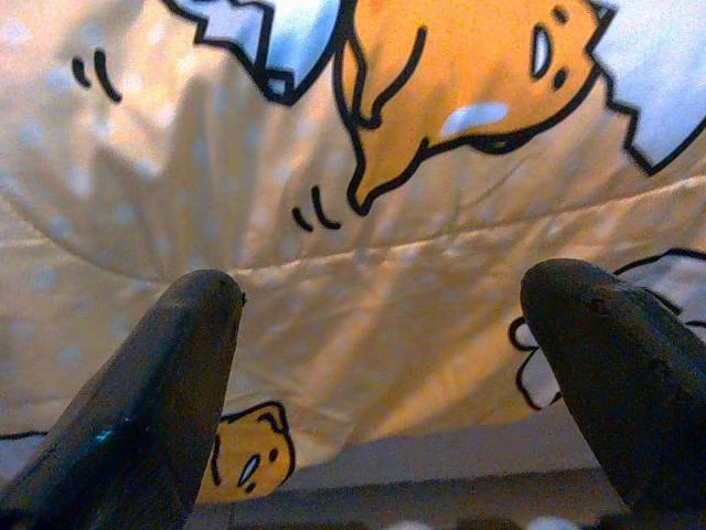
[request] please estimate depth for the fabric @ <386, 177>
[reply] around 250 mm
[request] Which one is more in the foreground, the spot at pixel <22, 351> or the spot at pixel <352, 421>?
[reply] the spot at pixel <22, 351>
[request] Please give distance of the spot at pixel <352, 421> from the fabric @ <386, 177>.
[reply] around 211 mm
